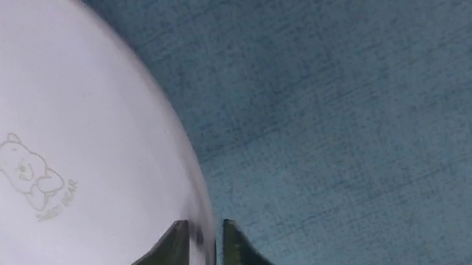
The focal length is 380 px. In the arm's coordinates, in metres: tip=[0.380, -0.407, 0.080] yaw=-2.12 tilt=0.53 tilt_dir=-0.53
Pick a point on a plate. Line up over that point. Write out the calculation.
Plate: at (35, 143)
Going straight down, the gripper lands at: (205, 226)
Gap right in the picture ≈ -0.078 m
Gap up in the picture ≈ 0.026 m
Picture right, in the arm's axes = (cos(yaw), sin(yaw)) = (cos(-2.12), sin(-2.12)) = (-0.522, -0.853)
Picture up, in the arm's axes = (-sin(yaw), cos(yaw)) = (0.853, -0.522)
Move = gap right × picture right + gap up × picture up = -0.078 × (-0.522, -0.853) + 0.026 × (0.853, -0.522) = (0.063, 0.053) m
New position = tip + move = (0.380, -0.407) + (0.063, 0.053) = (0.443, -0.354) m
Distance to move = √(0.063² + 0.053²) = 0.082 m
Lined up before the move (within 0.02 m)? 0.082 ≥ 0.02, so no
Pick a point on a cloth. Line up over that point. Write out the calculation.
Cloth: at (332, 76)
Going straight down, the gripper lands at: (205, 226)
Gap right in the picture ≈ 0.060 m
Gap up in the picture ≈ 0.054 m
Picture right, in the arm's axes = (cos(yaw), sin(yaw)) = (cos(-2.12), sin(-2.12)) = (-0.522, -0.853)
Picture up, in the arm's axes = (-sin(yaw), cos(yaw)) = (0.853, -0.522)
Move = gap right × picture right + gap up × picture up = 0.060 × (-0.522, -0.853) + 0.054 × (0.853, -0.522) = (0.015, -0.079) m
New position = tip + move = (0.380, -0.407) + (0.015, -0.079) = (0.395, -0.486) m
Distance to move = √(0.015² + (-0.079)²) = 0.080 m
Lined up before the move (within 0.02 m)? 0.080 ≥ 0.02, so no
